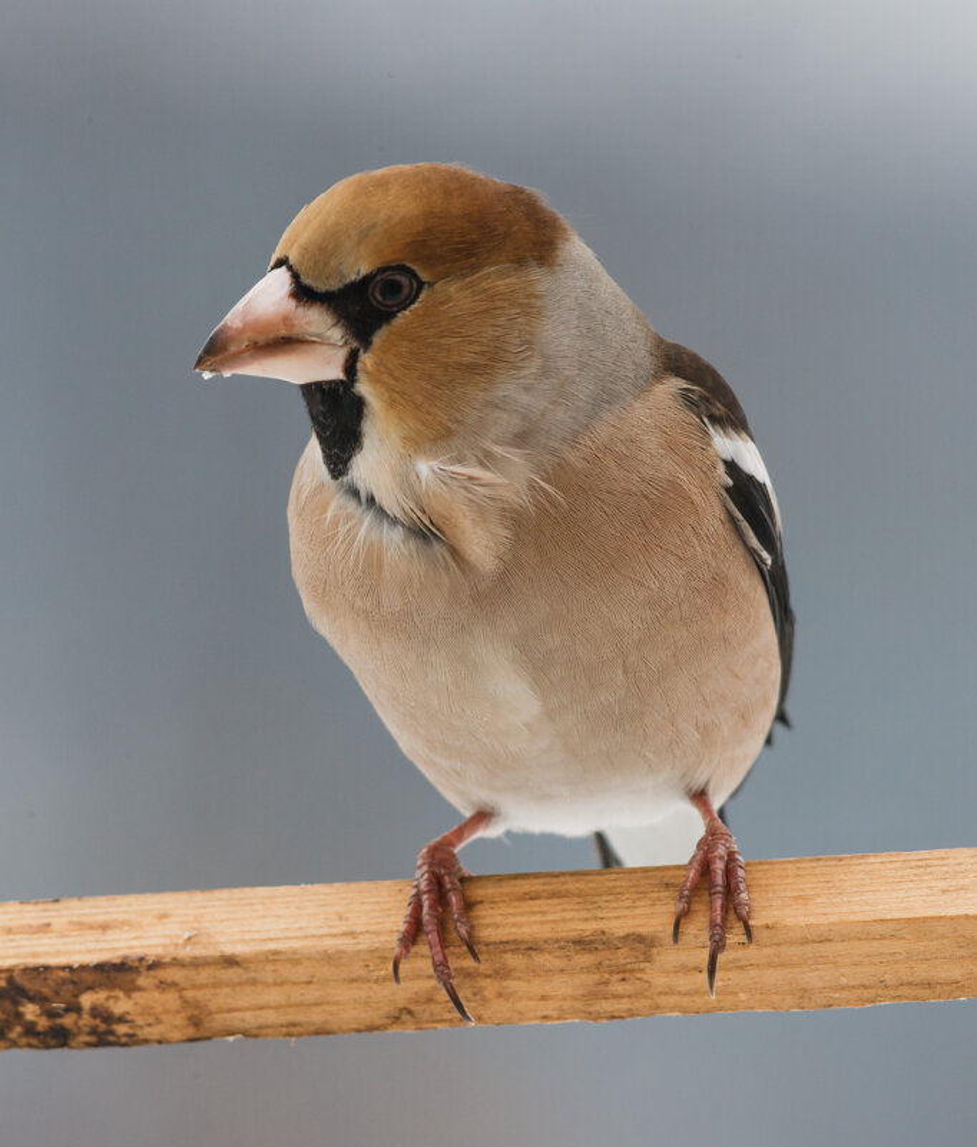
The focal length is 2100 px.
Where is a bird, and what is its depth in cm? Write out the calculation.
Pixel: (525, 529)
Endpoints: (374, 171), (711, 994)
Apparent span = √((711 - 374)² + (994 - 171)²) = 889 px
Physical span ≈ 12.5 cm
Distance = focal length · physical span / apparent span = 2100 · 12.5 / 889 = 29.5 cm
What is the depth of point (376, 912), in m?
0.297
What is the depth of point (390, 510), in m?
0.292
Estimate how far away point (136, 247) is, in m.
0.414
